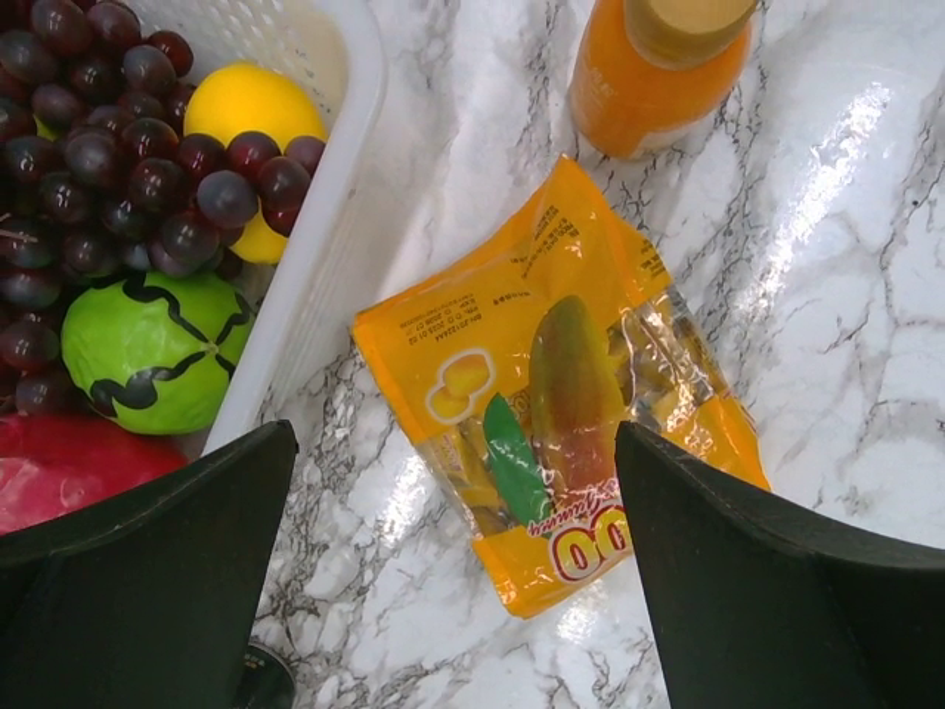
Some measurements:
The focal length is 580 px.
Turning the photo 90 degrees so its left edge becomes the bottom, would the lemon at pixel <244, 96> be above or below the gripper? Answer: Below.
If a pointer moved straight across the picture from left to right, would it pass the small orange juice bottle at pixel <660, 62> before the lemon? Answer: No.
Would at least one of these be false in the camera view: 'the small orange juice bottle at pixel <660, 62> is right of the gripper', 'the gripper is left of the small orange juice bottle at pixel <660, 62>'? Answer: No.
